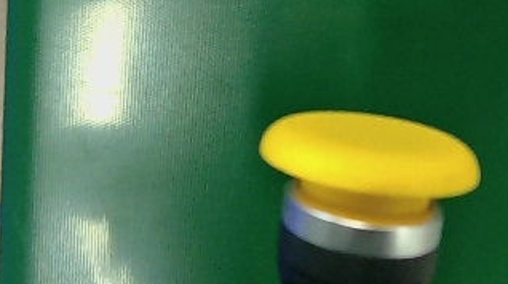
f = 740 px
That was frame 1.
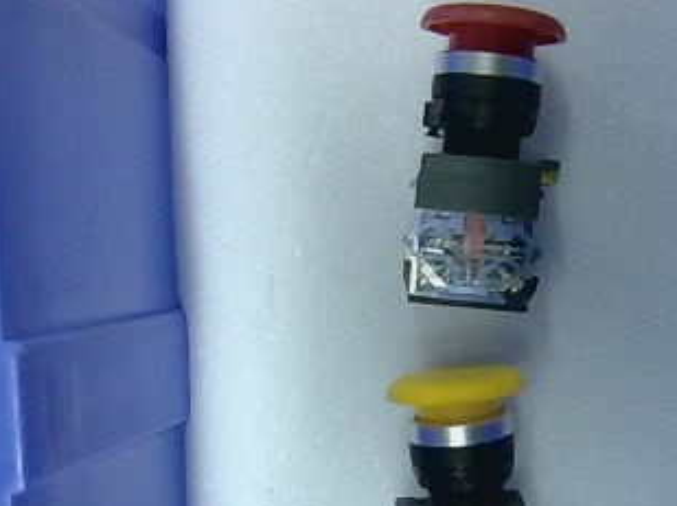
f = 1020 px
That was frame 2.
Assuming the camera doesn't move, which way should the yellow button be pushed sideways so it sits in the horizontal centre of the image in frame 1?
left
